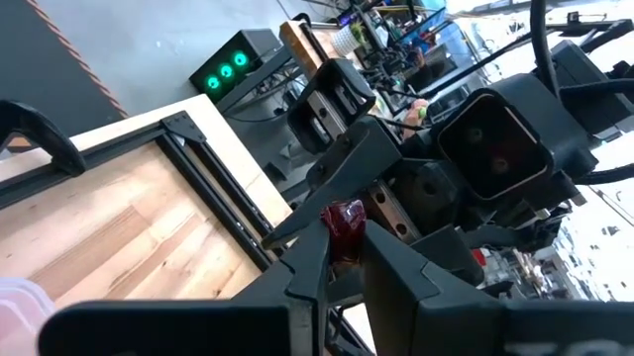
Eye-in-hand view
| the spot at pixel (197, 110) depth | 23.4 in |
| front-most of the spot at pixel (24, 239), the spot at pixel (344, 165) | the spot at pixel (344, 165) |
| depth of the spot at pixel (171, 46) | 79.2 in |
| the spot at pixel (217, 113) depth estimate | 25.2 in |
| the spot at pixel (370, 255) z distance from camera | 3.4 in |
| the spot at pixel (451, 332) camera distance | 1.9 in |
